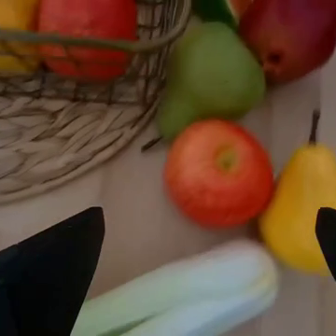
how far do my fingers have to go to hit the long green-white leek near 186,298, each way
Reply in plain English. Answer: Move 1.1 cm to the left, 8.1 cm down and 5.0 cm forward.
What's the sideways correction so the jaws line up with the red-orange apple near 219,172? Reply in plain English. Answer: Close to 0.9 cm to the right.
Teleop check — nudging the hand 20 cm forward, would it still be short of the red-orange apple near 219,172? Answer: nope
